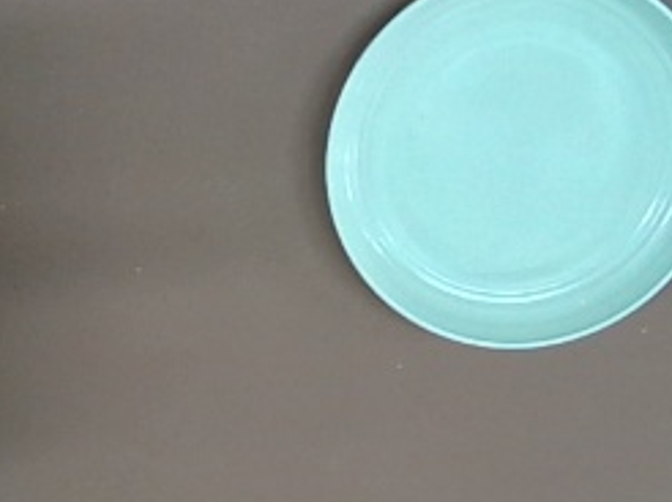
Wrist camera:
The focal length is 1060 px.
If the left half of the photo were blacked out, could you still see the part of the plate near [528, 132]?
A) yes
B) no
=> A
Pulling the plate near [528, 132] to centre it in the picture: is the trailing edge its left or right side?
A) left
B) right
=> B
